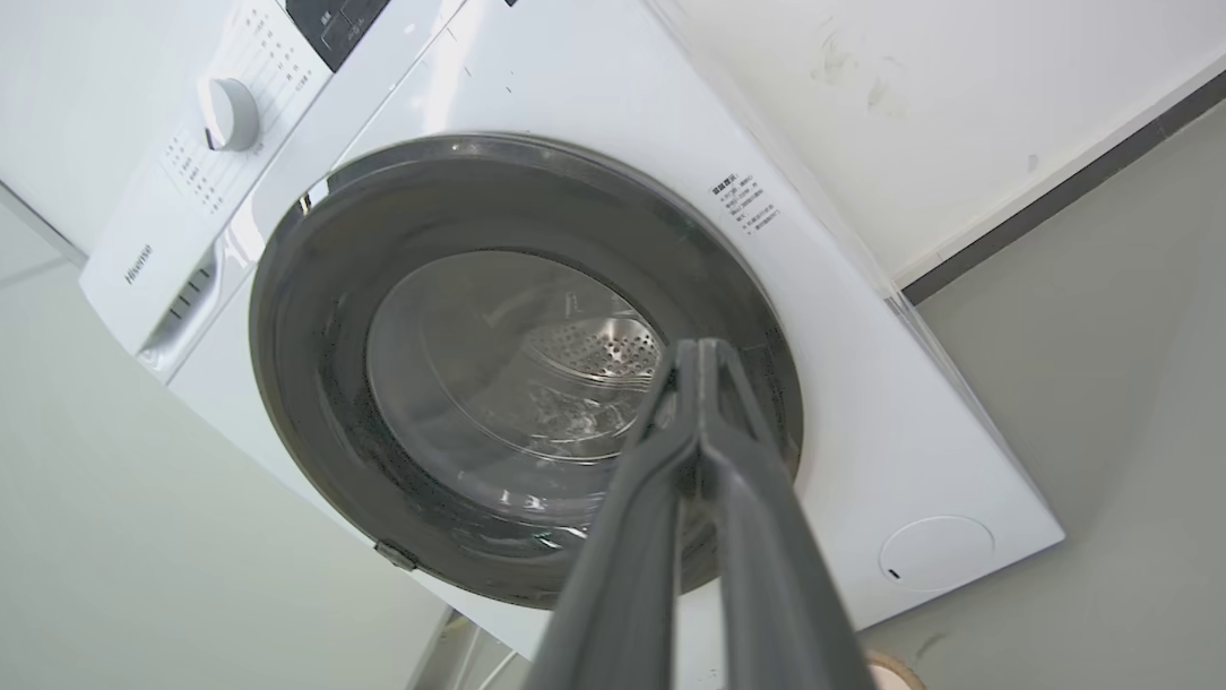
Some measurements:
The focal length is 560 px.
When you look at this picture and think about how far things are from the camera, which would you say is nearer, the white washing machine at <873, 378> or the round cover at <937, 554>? The white washing machine.
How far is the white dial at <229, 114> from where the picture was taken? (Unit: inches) Around 16.3 inches.
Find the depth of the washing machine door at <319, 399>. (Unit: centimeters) Around 51.2 centimeters.
